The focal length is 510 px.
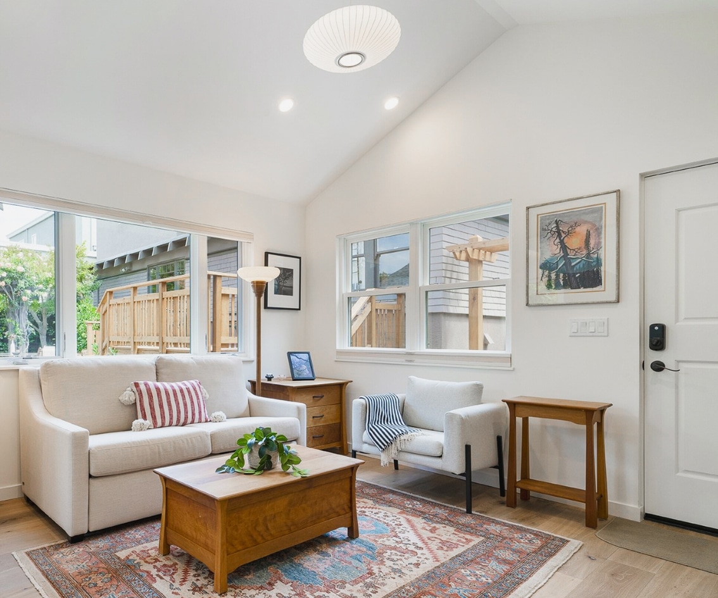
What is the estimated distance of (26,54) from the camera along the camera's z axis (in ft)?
8.88

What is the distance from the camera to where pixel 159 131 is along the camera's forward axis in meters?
3.53

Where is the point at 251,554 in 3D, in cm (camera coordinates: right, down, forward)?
(-46, 109, 217)

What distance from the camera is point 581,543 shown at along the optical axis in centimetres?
255

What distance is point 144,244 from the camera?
3930 mm

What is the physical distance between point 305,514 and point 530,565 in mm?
1056

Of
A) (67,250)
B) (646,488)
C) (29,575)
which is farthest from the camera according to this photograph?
(67,250)

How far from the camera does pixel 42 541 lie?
8.39 feet

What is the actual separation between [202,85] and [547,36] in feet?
7.44

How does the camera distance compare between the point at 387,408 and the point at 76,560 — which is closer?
the point at 76,560

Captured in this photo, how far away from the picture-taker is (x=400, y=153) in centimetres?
419

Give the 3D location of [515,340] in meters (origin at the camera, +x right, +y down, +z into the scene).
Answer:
(1.05, 0.28, 3.42)

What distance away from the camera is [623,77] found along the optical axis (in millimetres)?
2986

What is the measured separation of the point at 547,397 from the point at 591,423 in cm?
48

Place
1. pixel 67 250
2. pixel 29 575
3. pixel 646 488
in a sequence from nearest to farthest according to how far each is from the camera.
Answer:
1. pixel 29 575
2. pixel 646 488
3. pixel 67 250

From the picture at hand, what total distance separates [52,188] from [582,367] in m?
3.58

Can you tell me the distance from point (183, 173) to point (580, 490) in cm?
356

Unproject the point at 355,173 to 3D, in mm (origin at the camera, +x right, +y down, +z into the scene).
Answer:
(-31, -1123, 4555)

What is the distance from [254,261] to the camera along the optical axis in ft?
14.9

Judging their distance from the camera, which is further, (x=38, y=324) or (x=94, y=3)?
(x=38, y=324)

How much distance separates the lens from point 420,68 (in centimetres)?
364

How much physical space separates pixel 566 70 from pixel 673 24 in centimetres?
59

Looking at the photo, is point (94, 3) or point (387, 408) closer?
point (94, 3)
